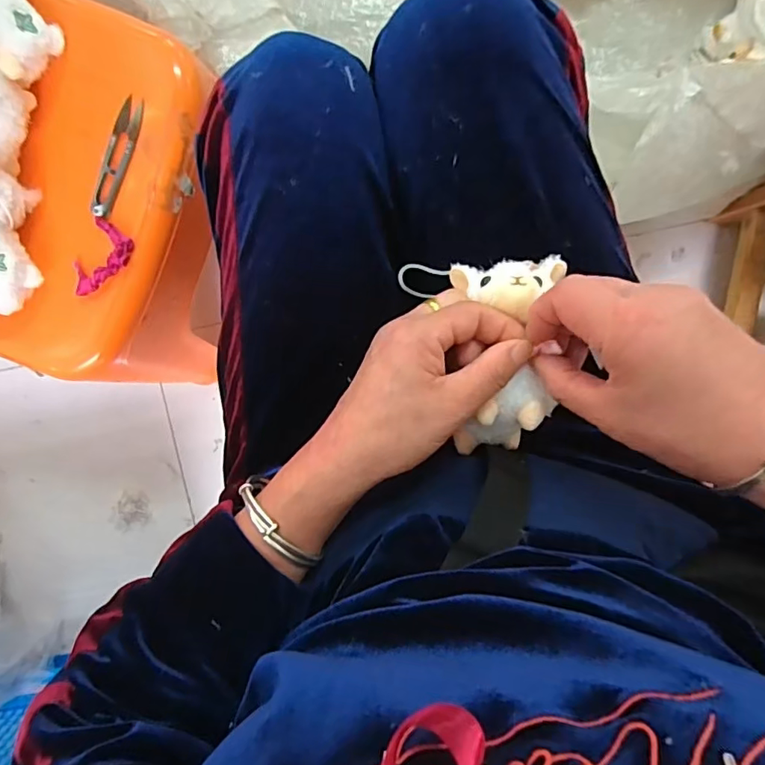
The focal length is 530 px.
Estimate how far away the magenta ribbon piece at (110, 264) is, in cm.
46.9
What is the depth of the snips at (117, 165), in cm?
46.3
